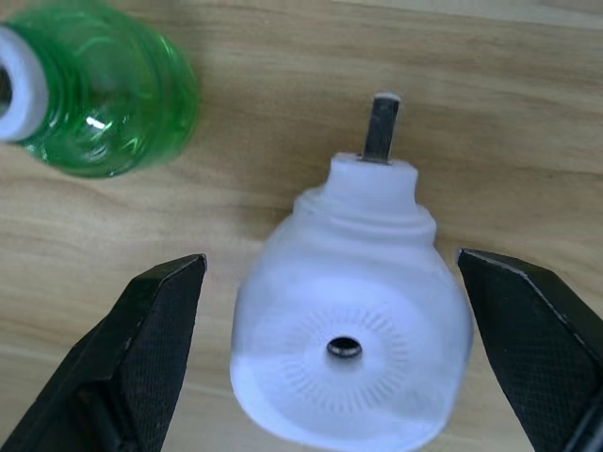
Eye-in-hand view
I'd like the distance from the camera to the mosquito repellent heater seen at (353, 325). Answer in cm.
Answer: Somewhere near 7.9 centimeters.
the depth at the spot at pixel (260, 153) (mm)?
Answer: Roughly 108 millimeters from the viewpoint.
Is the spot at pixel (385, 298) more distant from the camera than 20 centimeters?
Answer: No
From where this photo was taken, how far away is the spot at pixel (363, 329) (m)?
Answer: Depth: 0.079 meters.
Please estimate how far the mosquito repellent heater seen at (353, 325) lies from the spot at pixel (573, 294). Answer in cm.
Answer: My estimate is 4.3 centimeters.
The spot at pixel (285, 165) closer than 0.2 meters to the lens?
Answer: Yes
